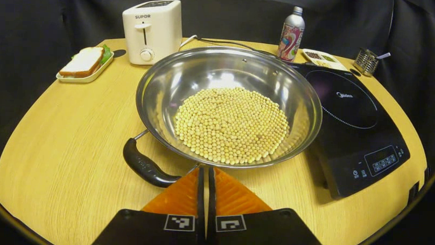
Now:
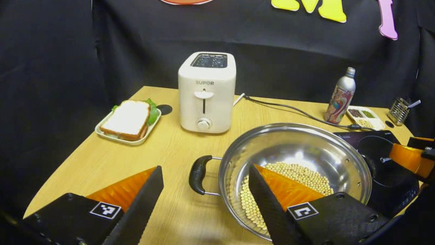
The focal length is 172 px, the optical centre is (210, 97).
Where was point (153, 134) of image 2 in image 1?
[105, 72]
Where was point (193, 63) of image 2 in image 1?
[139, 6]
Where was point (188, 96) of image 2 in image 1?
[131, 31]
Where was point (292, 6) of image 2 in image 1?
out of view
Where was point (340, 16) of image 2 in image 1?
out of view
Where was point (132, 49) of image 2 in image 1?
[94, 11]
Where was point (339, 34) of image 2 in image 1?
out of view
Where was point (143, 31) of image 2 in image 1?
out of view
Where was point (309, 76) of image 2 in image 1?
[265, 23]
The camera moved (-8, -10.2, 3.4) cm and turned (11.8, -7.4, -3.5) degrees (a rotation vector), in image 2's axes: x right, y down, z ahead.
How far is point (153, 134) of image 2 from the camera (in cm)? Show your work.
Match in image 1: (105, 72)
Lens distortion: too large to triangulate
Depth ≈ 37.5 cm
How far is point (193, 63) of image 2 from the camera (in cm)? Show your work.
Match in image 1: (139, 6)
Lens distortion: too large to triangulate
Depth ≈ 39.0 cm
